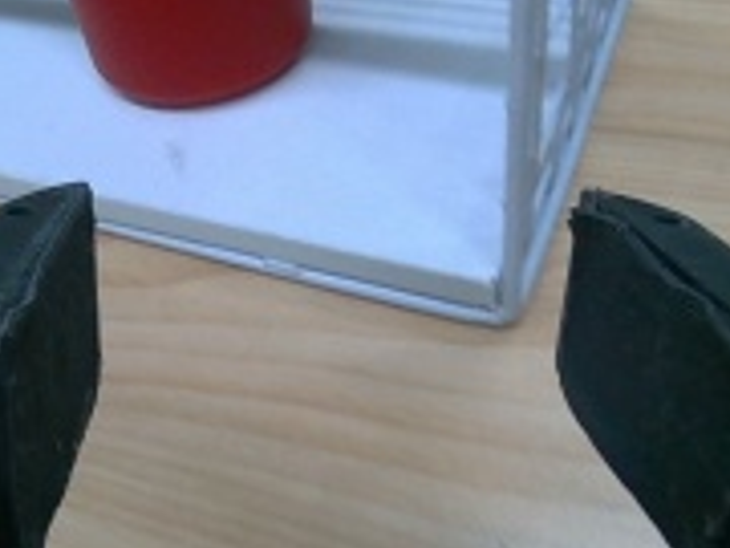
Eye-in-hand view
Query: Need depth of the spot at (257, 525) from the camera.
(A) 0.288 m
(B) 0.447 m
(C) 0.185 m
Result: C
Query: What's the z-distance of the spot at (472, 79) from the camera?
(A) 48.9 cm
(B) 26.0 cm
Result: B
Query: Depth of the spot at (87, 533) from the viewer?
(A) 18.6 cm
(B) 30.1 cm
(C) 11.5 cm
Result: A
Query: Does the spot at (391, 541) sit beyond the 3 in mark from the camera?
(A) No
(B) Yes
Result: B
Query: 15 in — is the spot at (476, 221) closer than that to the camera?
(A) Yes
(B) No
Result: A
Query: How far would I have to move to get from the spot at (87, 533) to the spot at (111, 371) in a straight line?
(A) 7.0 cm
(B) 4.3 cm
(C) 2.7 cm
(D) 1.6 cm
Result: B
